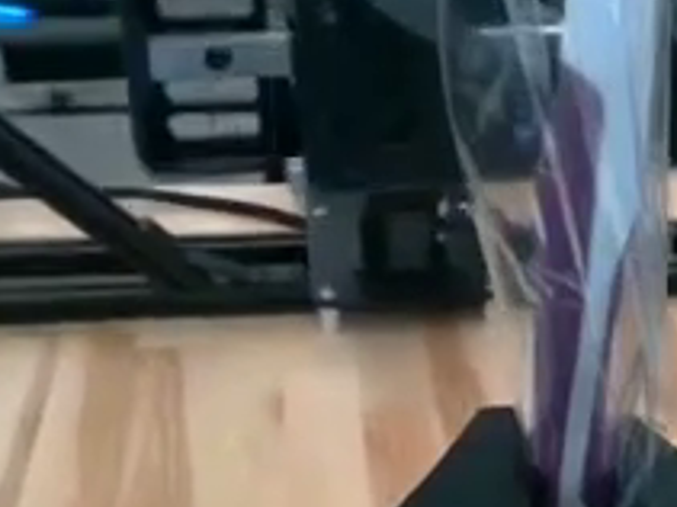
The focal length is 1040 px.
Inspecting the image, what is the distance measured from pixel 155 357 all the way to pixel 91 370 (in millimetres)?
37

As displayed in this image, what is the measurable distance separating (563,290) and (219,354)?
22.47 inches

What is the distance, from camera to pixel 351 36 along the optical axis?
0.731ft

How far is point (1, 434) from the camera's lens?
0.586 m

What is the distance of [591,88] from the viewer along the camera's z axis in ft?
0.276

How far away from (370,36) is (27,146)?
0.445 meters

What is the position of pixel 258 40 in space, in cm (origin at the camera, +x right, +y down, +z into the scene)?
(-1.8, -4.9, 24.6)

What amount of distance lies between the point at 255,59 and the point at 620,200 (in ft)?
0.567

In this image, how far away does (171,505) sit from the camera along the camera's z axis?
53.7 cm

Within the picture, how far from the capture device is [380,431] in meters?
0.583

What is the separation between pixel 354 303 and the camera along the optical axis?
67.6cm

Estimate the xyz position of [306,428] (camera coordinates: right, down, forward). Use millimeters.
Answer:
(-16, 98, 587)

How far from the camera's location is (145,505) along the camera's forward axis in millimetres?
537

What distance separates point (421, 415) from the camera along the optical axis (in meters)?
0.593

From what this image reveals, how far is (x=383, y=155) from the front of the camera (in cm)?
22.8

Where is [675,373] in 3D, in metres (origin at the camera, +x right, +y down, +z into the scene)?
(0.209, 0.075, 0.623)

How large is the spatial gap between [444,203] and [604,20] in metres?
0.597
